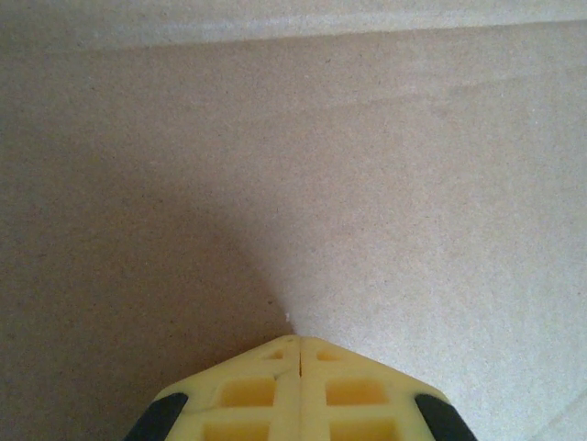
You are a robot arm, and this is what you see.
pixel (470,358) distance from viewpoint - 13.0 centimeters.
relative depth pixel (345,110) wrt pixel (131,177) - 2.4 centimeters.
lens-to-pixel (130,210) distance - 7.8 centimeters.
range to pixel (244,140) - 8.9 centimeters.
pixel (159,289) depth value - 8.1 centimeters.
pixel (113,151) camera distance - 7.6 centimeters.
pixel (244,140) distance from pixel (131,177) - 2.7 centimeters.
